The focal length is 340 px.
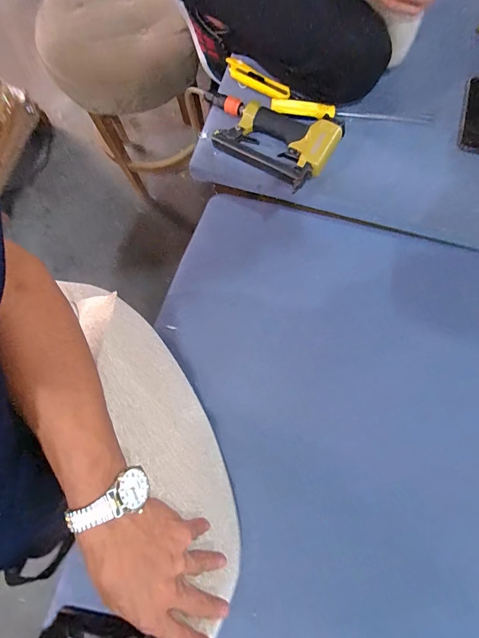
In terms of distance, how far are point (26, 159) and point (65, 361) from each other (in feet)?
5.404

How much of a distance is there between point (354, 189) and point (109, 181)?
4.385 ft

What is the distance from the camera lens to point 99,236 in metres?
1.523

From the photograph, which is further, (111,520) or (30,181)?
(30,181)

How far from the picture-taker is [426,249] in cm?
57.2

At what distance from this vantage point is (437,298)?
56.0 centimetres

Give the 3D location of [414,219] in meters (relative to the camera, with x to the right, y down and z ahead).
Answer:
(0.307, -0.174, 0.579)

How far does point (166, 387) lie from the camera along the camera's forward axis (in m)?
0.480

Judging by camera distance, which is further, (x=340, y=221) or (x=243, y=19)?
(x=243, y=19)

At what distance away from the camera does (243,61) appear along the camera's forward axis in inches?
24.75

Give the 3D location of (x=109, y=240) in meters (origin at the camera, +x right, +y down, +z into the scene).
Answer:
(-0.567, -0.343, 1.519)

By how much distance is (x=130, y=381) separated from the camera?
0.416 meters

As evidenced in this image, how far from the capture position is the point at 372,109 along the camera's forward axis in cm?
59.2

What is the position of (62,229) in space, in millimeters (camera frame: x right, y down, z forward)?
(-764, -391, 1511)

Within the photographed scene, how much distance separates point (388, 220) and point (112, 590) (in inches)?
24.25

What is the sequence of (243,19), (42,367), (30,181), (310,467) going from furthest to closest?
(30,181) > (243,19) > (310,467) > (42,367)

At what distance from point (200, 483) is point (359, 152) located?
578 millimetres

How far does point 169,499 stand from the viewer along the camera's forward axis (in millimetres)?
372

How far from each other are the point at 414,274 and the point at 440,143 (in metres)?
0.238

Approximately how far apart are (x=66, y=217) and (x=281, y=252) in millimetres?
1289

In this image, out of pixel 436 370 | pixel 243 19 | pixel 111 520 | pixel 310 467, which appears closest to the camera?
pixel 111 520

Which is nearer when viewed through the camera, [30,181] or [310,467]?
[310,467]

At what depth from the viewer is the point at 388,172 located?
1.895 feet
